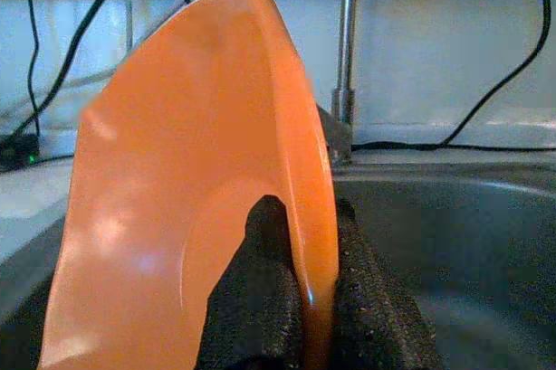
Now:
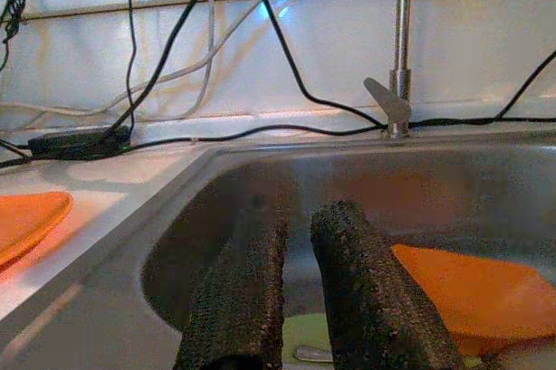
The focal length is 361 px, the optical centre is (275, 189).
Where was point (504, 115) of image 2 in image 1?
[451, 142]
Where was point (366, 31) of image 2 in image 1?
[308, 42]
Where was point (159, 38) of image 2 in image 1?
[69, 34]
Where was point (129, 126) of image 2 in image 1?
[35, 135]
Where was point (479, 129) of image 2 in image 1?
[424, 157]
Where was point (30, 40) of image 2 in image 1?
out of view
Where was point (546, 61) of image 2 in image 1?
[494, 89]
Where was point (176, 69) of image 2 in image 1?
[90, 71]
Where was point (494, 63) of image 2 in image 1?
[443, 86]
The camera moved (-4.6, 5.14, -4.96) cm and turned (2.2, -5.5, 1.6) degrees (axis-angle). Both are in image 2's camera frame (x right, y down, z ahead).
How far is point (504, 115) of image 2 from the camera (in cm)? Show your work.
Same point in image 1: (451, 142)
Lens distortion: small
With the camera's turn undone = (451, 142) rotated by (-2.2, 5.5, -1.6) degrees = (494, 148)
Parallax in y = 148 − 115 = 33 px
Pixels from centre = 148 − 189 = -41 px
Depth = (focal length × move down − pixels from centre × move ahead) / parallax = (361 × 5.14 − (-41) × (-4.96)) / 33 = (1855.54 − 203.36) / 33 = 1652.18 / 33 = 50.1 cm
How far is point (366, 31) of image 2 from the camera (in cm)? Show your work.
Same point in image 1: (308, 42)
Lens distortion: small
With the camera's turn undone = (308, 42) rotated by (-2.2, 5.5, -1.6) degrees = (339, 55)
Parallax in x = 339 − 366 = -27 px
Pixels from centre = 339 − 275 = 64 px
Depth = (focal length × move right − pixels from centre × move ahead) / parallax = (361 × (-4.6) − 64 × (-4.96)) / (-27) = (-1660.6 − (-317.44)) / (-27) = -1343.16 / (-27) = 49.7 cm
